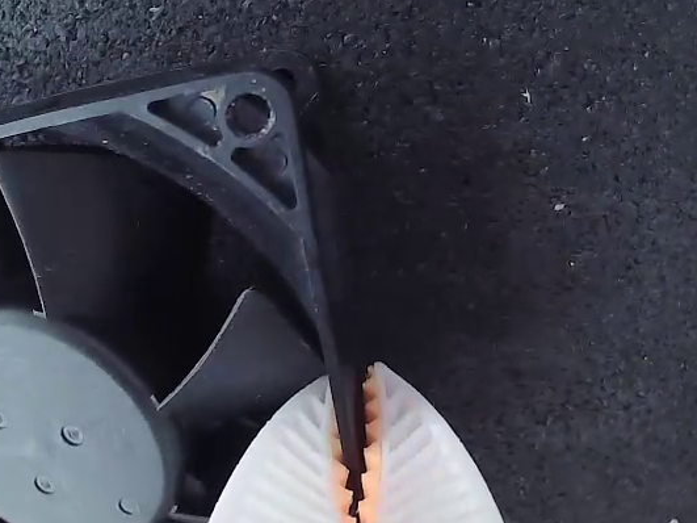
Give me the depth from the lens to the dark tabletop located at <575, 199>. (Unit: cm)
Close to 10.8 cm.
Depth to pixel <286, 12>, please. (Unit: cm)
Depth: 10.0 cm.
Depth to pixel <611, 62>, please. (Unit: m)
Maybe 0.099 m.
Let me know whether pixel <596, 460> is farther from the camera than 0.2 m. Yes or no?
no
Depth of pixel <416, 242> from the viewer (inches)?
It's roughly 4.4 in from the lens.
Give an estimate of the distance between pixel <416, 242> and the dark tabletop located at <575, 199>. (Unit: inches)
That's roughly 1.0 in.
